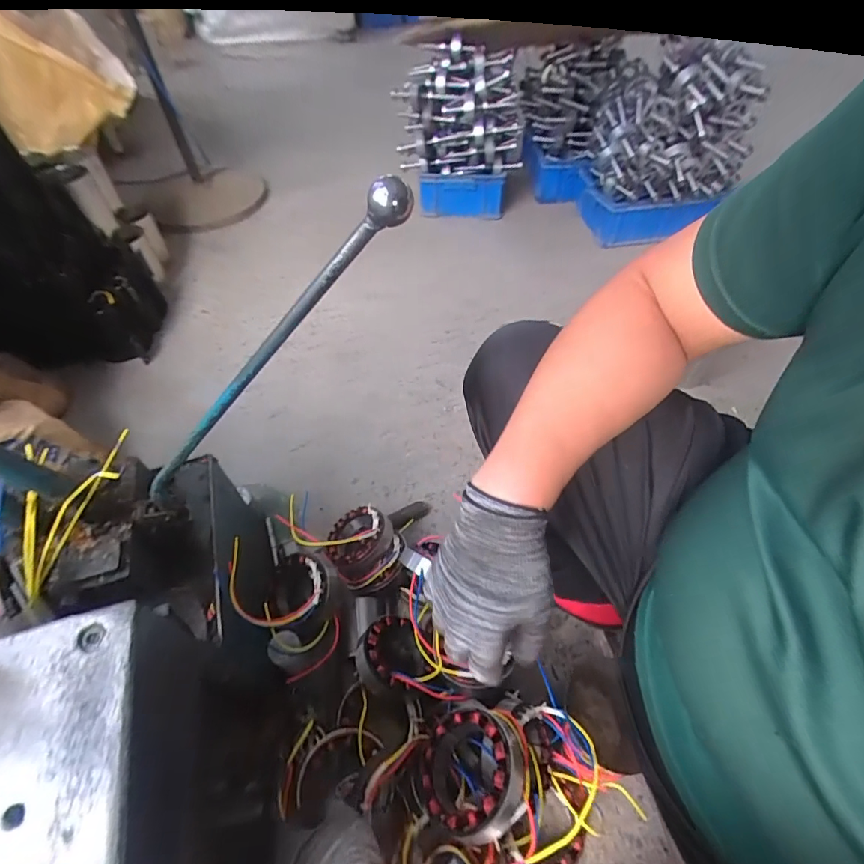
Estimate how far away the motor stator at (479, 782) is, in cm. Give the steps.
Endpoints: (470, 701), (470, 845)
Real size ~ 16.0 cm
Apparent size = 845 - 701 = 144 px
Focal length ~ 450 px
Distance = focal length * real size / apparent size = 450 * 16.0 / 144 = 50.0 cm
